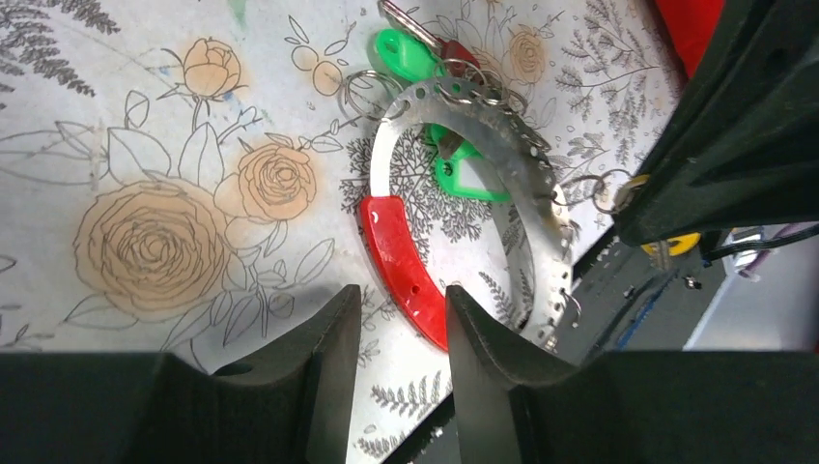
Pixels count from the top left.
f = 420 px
### If only the left half of the picture were blacked out, would the cloth at [185, 140] be mostly blacked out too?
(A) no
(B) yes
B

### If the gripper is at the image centre, which way, right or left, must it move in the image to reach the cloth at [185, 140]?
(A) left
(B) right
A

